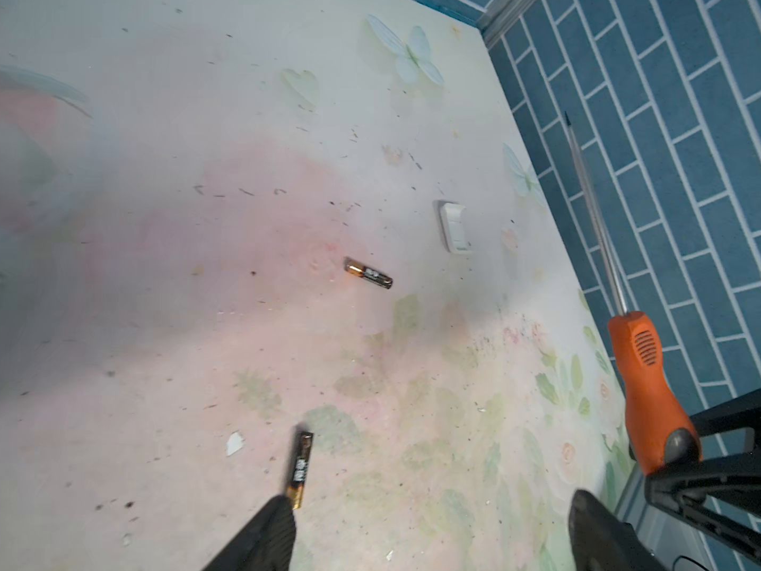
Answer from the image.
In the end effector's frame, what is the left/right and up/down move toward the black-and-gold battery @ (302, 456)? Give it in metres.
It's 0.081 m left and 0.103 m down.
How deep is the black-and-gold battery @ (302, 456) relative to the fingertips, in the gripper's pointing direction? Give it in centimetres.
10.8 cm or so.
